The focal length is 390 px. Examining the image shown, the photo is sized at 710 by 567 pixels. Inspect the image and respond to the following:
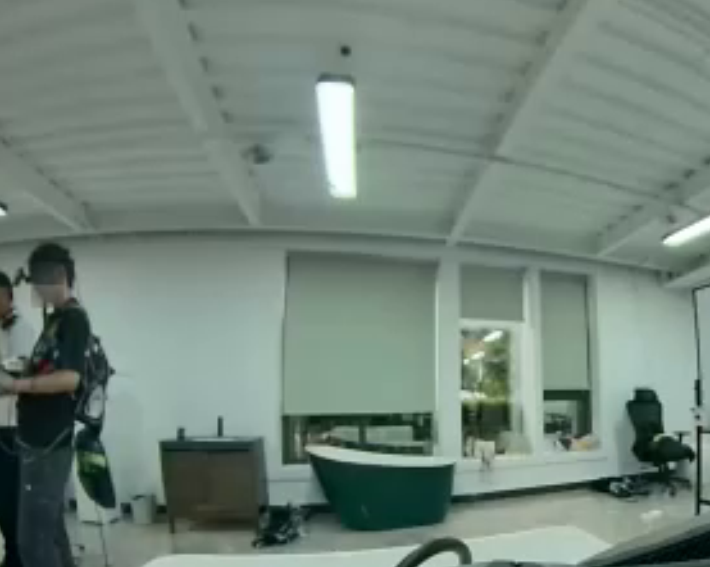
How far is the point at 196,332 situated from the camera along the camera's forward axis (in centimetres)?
397.8

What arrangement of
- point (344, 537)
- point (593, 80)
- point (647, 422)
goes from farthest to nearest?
point (647, 422), point (344, 537), point (593, 80)

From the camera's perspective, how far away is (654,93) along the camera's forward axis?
1.840m

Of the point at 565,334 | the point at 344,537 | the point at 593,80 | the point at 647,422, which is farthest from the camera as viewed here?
the point at 565,334

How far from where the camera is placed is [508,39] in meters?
1.845

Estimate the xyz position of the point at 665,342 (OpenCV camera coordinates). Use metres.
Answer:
(3.717, 0.581, 3.677)

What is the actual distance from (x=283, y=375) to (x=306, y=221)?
1.479m

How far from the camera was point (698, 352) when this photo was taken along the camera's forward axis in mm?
1586

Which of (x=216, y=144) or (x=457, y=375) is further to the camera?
(x=457, y=375)

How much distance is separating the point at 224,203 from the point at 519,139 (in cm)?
278.0

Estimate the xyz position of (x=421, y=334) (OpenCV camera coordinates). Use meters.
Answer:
(0.663, 0.516, 3.973)

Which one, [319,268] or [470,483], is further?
[319,268]

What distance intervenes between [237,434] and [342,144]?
2.785m

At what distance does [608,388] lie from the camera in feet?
11.692

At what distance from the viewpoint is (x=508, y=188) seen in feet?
10.670

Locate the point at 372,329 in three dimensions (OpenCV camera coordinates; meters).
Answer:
(0.170, 0.459, 4.010)

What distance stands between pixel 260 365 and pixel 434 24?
316.2 centimetres

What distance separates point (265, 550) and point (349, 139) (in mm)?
2726

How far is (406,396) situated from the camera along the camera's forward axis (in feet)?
12.543

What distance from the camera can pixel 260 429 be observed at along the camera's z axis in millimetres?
3737

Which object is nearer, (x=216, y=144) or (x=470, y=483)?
(x=216, y=144)

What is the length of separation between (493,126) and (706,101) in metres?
1.403

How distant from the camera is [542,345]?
3.852m
